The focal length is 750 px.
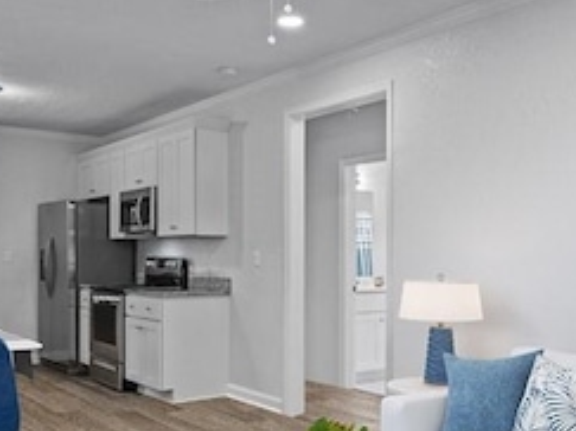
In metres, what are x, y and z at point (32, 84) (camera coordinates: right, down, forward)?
(-2.08, -1.06, 6.14)

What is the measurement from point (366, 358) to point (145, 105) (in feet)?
10.5

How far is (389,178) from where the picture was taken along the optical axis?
15.7ft

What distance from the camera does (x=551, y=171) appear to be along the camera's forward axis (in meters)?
3.79

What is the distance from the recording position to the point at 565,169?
3.72 meters

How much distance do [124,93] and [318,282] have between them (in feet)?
7.99

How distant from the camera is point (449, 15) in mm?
4328

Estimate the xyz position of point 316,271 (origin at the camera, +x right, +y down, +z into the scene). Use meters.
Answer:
(0.26, 0.53, 7.02)

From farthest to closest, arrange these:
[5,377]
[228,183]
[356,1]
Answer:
[228,183] > [356,1] > [5,377]

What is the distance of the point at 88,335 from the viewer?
7.22 m

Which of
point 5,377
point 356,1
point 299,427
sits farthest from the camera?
point 299,427

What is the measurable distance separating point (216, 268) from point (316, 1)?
10.1ft

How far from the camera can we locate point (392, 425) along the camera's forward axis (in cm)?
320

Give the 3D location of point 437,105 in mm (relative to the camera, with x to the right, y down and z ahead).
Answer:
(877, -644, 4458)

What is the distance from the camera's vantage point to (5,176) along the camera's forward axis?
812 centimetres

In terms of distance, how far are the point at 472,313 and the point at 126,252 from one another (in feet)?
15.3

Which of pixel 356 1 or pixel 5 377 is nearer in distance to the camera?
pixel 5 377

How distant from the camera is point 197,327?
20.5 feet

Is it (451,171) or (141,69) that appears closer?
(451,171)

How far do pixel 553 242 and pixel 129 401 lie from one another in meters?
3.89

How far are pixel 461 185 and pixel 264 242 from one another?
212cm

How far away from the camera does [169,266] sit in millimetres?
7149
